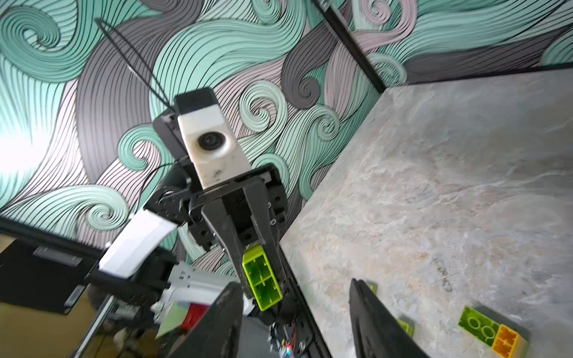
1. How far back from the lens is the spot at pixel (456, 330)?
31.2 centimetres.
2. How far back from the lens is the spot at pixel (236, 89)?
66.9 centimetres.
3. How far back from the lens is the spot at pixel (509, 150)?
36.7 centimetres.
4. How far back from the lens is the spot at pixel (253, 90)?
68.6 centimetres.
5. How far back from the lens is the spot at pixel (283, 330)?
52.9 centimetres.
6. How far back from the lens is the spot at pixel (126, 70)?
56.5 centimetres.
